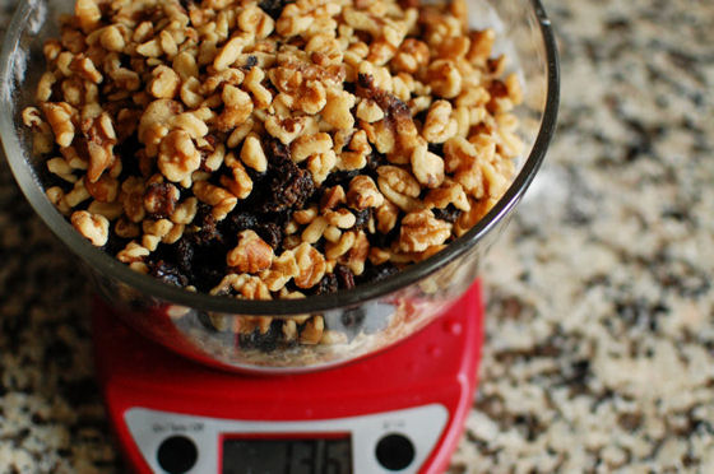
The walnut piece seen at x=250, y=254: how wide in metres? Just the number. 0.013
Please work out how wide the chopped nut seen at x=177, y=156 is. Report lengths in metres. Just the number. 0.013
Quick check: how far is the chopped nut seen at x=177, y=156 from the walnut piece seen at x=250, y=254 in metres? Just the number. 0.038
